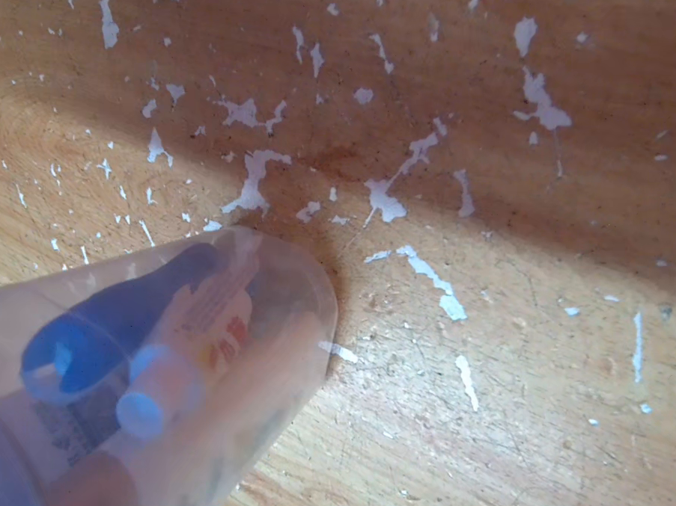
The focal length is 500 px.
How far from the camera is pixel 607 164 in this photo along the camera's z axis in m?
0.16

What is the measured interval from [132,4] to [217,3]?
42mm

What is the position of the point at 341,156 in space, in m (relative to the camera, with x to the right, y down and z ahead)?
(0.000, -0.033, 0.187)

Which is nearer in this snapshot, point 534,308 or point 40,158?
point 534,308

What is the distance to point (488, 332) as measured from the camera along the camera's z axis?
179 millimetres

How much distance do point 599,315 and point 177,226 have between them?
0.530 feet

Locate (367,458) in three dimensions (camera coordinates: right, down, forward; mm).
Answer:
(11, 77, 202)

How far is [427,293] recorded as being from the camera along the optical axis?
184 mm

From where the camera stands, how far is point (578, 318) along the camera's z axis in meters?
0.17

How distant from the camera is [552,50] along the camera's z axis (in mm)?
161

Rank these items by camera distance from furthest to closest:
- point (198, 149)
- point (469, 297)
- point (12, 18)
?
1. point (12, 18)
2. point (198, 149)
3. point (469, 297)

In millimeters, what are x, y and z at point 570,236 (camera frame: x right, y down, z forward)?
(70, -4, 167)

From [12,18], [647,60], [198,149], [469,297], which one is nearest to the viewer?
[647,60]

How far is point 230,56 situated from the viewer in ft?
0.64

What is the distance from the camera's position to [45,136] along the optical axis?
0.768ft

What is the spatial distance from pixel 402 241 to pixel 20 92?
201 millimetres

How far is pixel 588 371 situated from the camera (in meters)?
0.17

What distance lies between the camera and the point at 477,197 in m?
0.17

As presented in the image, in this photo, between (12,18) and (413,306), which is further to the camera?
(12,18)

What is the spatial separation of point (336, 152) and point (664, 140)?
9.7 cm

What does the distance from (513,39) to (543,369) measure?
0.323 feet

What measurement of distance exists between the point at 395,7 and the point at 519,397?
0.424ft
